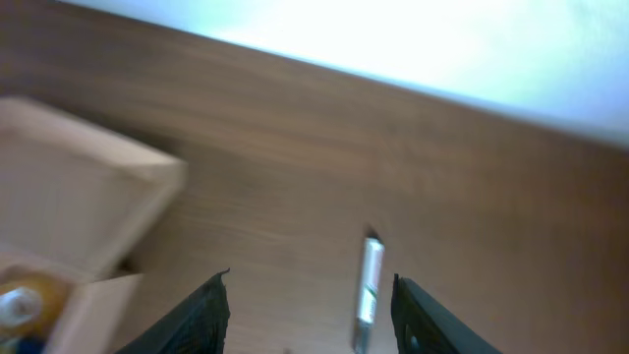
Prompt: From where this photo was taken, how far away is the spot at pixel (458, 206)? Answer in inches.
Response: 16.8 in

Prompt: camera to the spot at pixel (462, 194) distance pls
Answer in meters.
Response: 0.432 m

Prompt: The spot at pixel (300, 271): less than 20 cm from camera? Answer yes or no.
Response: no

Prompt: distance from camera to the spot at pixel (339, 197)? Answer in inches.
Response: 16.1 in

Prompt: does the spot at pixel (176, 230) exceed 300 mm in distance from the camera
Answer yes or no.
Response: yes

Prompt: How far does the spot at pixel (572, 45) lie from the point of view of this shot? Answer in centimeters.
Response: 32.0 cm

